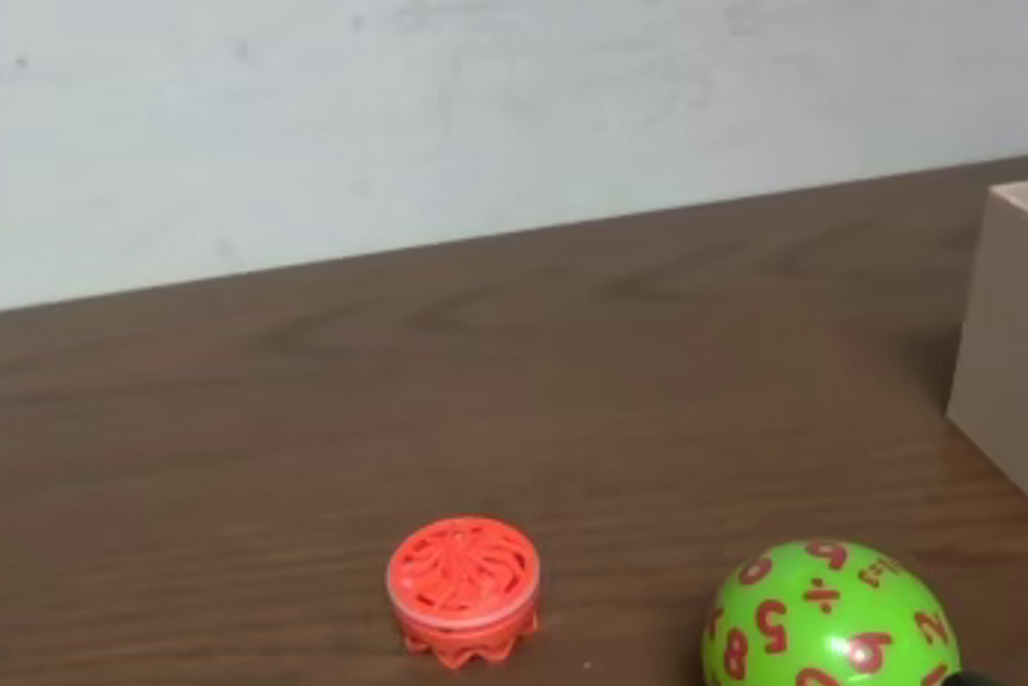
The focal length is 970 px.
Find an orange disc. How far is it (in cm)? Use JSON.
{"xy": [460, 574], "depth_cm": 32.1}
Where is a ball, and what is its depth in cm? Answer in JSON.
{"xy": [832, 651], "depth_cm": 23.5}
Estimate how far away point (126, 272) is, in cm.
59.4
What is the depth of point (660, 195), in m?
0.612
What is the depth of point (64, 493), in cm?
42.8
